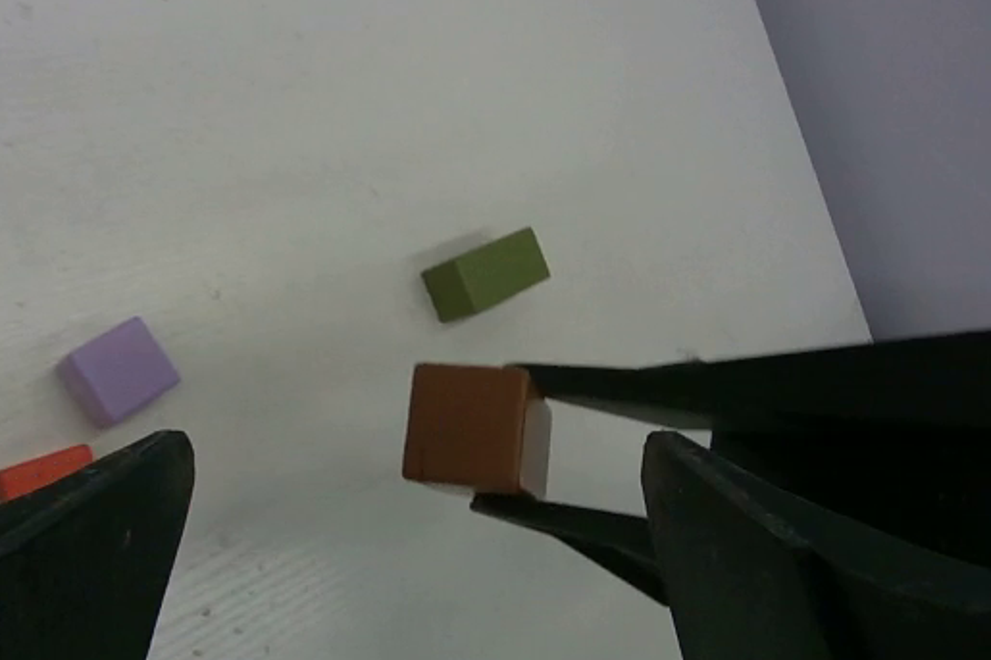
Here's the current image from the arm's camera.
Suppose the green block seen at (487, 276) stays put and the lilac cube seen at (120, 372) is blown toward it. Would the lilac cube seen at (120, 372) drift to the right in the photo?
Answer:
yes
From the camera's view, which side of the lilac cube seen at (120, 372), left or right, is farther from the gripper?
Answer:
left
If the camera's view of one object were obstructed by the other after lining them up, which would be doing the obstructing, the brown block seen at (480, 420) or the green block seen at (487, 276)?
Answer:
the brown block
